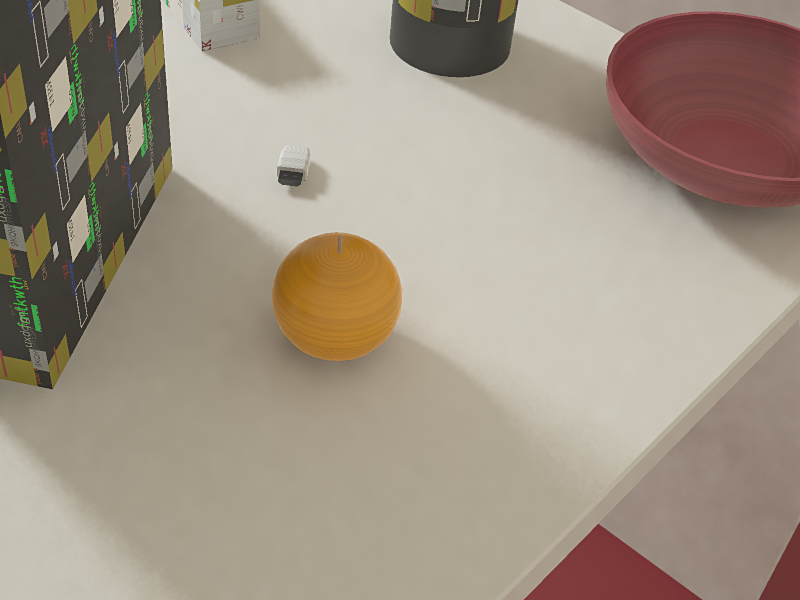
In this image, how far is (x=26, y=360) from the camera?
611 mm

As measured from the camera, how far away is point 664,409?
2.119 feet

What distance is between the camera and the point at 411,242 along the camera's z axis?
28.53 inches

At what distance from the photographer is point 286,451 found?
607 mm

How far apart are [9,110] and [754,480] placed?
957 mm

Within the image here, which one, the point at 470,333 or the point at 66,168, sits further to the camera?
the point at 470,333

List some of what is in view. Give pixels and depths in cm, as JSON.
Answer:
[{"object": "bowl", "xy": [713, 104], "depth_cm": 84.1}]

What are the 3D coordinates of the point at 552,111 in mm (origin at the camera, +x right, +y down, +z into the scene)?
(104, -129, 831)

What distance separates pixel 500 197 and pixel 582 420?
18.1cm

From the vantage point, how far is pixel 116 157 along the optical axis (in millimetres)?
651

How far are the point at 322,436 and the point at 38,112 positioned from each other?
0.209 m

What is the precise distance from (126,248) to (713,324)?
1.110 feet

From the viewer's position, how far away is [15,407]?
0.614m

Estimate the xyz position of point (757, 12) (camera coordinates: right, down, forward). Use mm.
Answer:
(290, -234, 989)

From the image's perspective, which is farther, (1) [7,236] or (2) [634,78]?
(2) [634,78]

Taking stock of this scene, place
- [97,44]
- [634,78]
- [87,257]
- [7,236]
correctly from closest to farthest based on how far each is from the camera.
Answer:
[7,236]
[97,44]
[87,257]
[634,78]

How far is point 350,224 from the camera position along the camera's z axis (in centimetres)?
73.2

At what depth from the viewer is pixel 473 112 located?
0.823 meters
